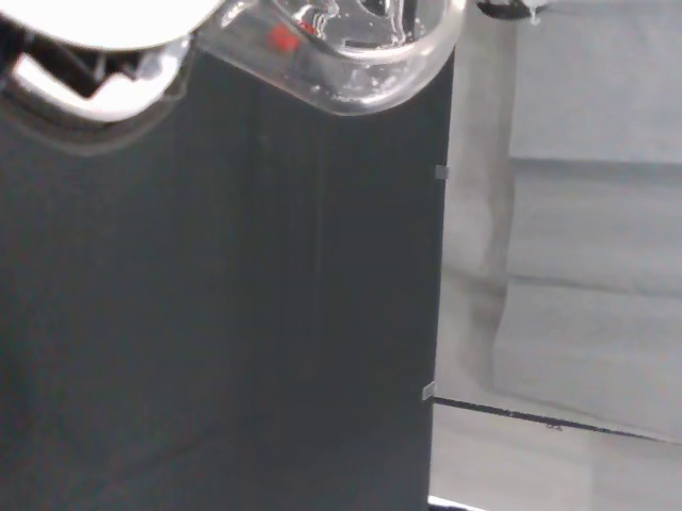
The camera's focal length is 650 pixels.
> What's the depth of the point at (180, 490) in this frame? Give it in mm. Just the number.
456
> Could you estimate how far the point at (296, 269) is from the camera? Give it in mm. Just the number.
557
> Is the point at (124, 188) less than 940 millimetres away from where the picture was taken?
Yep.
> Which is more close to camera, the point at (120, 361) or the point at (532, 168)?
point at (120, 361)
